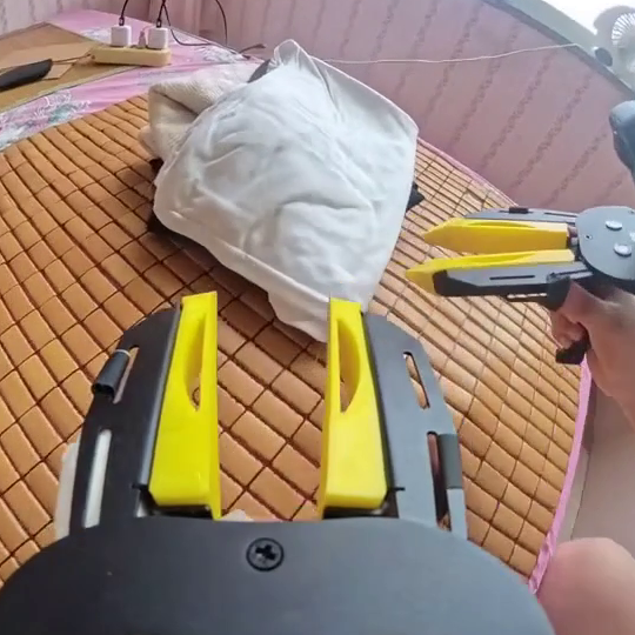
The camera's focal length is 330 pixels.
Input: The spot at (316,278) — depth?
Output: Somewhere near 274 millimeters.
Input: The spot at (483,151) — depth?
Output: Somewhere near 1001 millimeters.
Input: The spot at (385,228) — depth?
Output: Somewhere near 313 millimeters.
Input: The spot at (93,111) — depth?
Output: Somewhere near 413 millimeters.
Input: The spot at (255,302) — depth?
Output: Somewhere near 311 millimeters.
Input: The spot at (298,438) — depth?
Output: Somewhere near 258 millimeters.
